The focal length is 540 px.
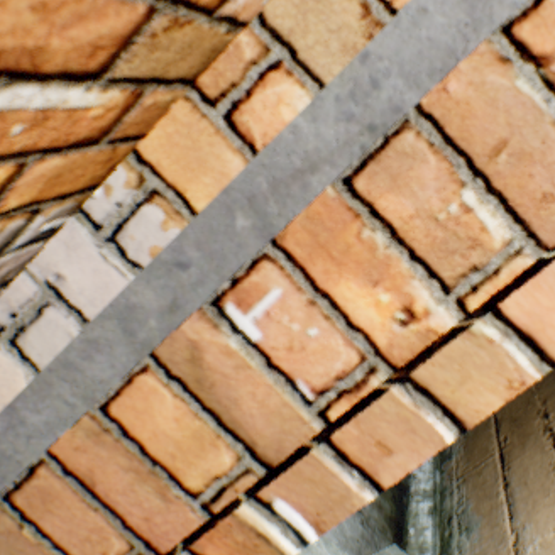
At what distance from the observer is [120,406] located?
0.68 m

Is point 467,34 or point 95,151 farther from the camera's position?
point 95,151

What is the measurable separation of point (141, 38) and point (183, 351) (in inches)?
13.9

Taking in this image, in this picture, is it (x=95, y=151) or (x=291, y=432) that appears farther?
(x=291, y=432)

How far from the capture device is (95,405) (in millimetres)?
687

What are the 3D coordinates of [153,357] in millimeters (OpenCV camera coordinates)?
(-129, 85, 644)

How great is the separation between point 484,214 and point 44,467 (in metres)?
0.60

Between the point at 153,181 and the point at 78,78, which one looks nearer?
the point at 78,78

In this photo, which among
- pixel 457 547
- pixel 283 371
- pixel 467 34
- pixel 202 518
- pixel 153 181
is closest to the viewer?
pixel 467 34

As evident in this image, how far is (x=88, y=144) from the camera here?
46cm

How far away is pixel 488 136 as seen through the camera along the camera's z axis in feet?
1.52

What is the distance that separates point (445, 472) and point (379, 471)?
2948 mm

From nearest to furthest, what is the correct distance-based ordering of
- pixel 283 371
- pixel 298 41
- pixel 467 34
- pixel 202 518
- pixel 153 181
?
pixel 467 34
pixel 298 41
pixel 153 181
pixel 283 371
pixel 202 518

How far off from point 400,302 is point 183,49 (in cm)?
30

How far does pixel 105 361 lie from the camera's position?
0.61 metres

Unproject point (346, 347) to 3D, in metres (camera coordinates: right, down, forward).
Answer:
(0.08, 0.07, 0.57)

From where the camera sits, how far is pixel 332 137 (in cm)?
46

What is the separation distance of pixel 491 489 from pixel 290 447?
2.54 metres

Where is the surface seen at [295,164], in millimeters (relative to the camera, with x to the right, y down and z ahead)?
(18, -101, 481)

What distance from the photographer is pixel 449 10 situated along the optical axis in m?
0.40

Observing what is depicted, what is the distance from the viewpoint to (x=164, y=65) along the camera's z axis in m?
0.43

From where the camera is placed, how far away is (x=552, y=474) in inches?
96.2

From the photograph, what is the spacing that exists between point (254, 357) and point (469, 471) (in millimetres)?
2843
